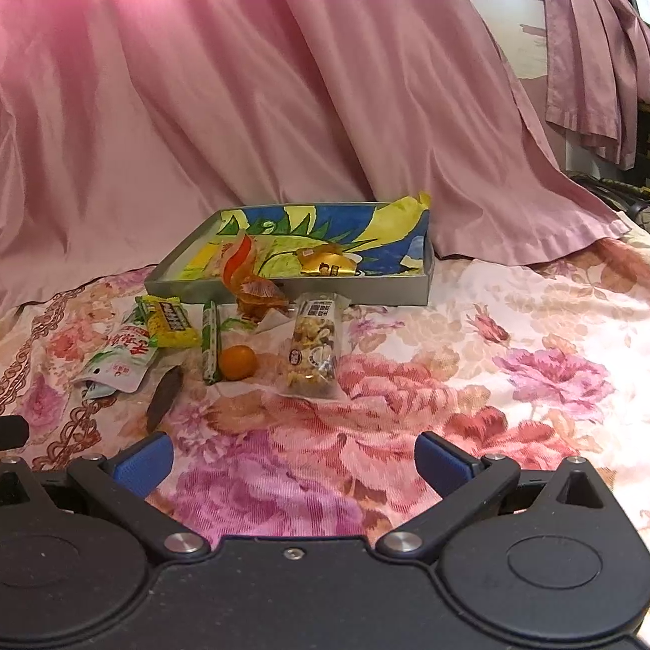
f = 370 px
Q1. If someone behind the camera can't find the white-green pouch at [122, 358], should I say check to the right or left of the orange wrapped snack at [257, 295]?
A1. Left.

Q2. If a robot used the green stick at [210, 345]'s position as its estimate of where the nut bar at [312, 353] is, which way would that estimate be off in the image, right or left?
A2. Left.

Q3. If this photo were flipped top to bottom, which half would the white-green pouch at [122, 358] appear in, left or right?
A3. Left.

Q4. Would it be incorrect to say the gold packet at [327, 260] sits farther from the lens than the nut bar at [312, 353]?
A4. No.

